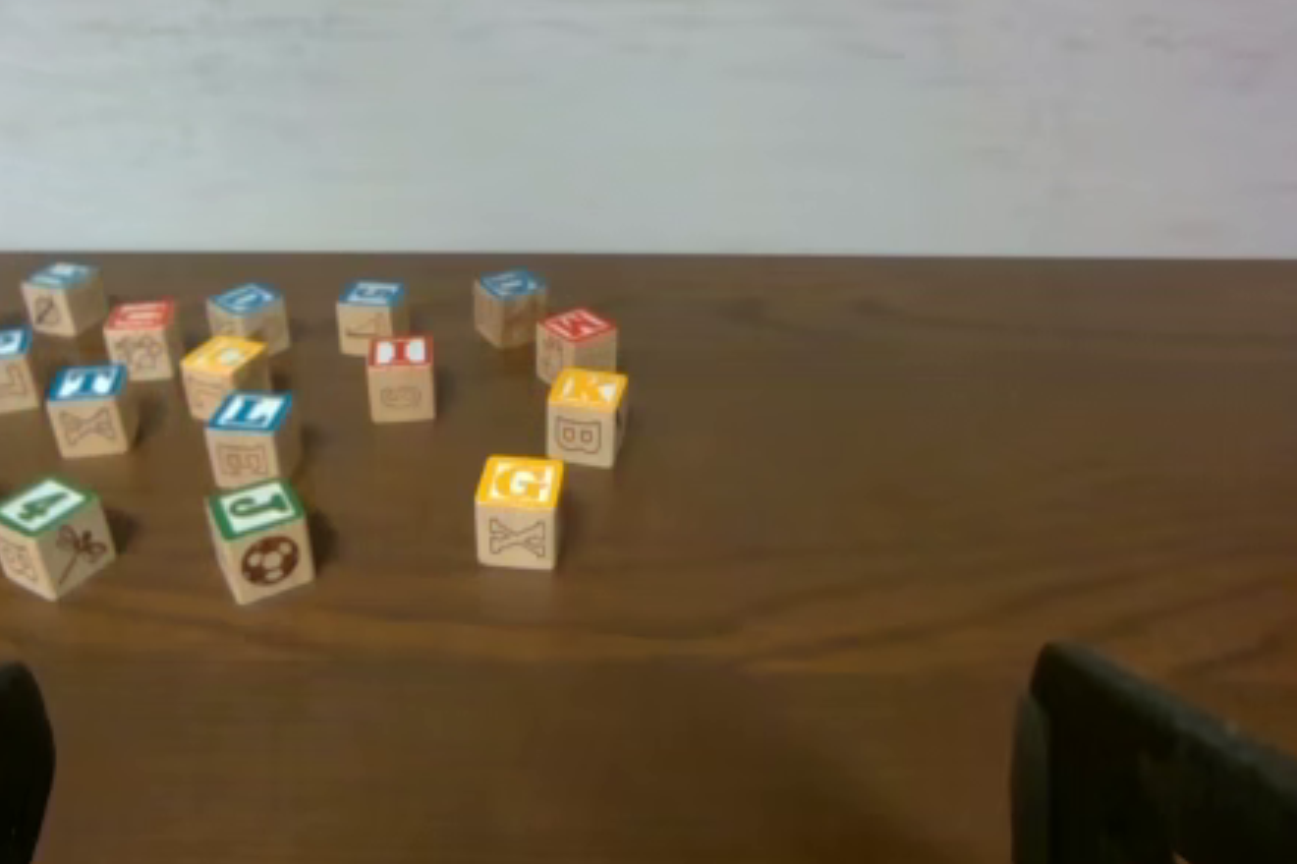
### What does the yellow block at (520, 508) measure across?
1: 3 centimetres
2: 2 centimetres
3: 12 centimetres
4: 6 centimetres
1: 3 centimetres

